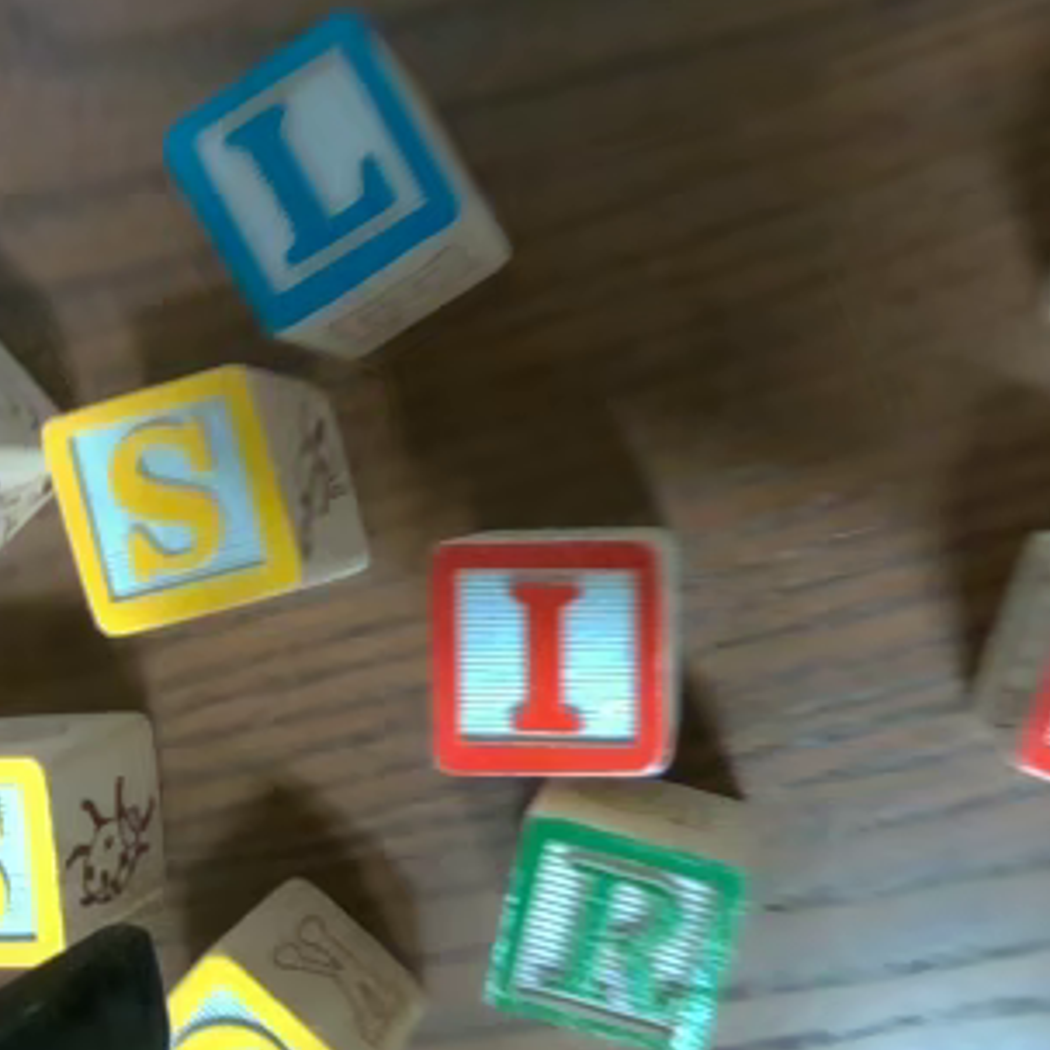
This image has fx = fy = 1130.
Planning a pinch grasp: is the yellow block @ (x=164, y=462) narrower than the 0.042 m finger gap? yes
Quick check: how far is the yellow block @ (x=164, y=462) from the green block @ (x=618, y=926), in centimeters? 8.5 cm
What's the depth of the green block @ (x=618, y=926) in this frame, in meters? 0.147 m
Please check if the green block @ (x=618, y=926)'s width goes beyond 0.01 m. yes
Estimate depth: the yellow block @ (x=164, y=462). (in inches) 5.8 in
